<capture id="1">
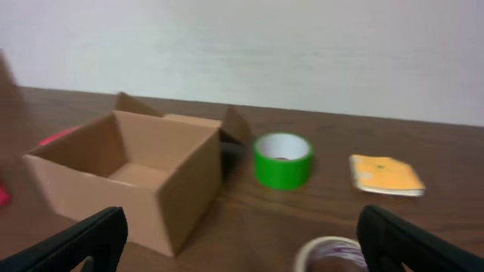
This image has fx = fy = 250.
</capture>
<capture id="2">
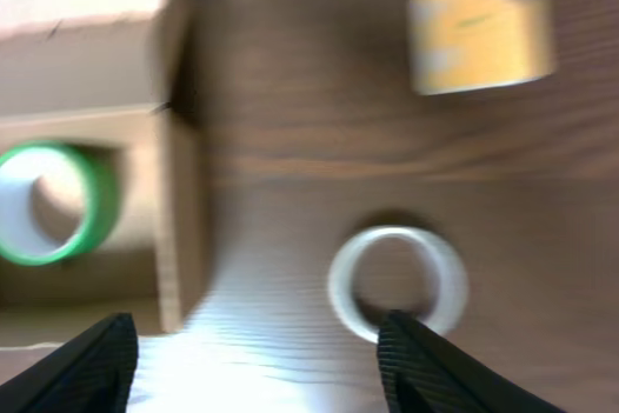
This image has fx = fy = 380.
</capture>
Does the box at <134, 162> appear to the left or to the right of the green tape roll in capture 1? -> left
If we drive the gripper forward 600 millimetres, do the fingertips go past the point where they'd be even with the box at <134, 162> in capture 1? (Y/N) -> Y
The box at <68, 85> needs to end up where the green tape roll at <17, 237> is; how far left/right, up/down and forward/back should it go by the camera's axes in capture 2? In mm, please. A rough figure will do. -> left 65 / down 106 / forward 48
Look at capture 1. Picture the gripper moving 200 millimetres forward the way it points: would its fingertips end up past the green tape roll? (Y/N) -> N
